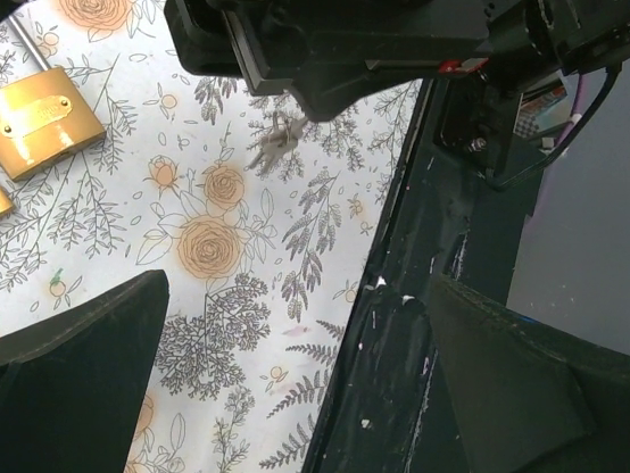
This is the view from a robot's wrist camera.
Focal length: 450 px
The depth of the spot at pixel (33, 181) is 246 mm.
The spot at pixel (615, 313) and the spot at pixel (33, 181) are 486 mm apart.
Comparing the spot at pixel (531, 130) and the spot at pixel (607, 50), the more distant object is the spot at pixel (531, 130).
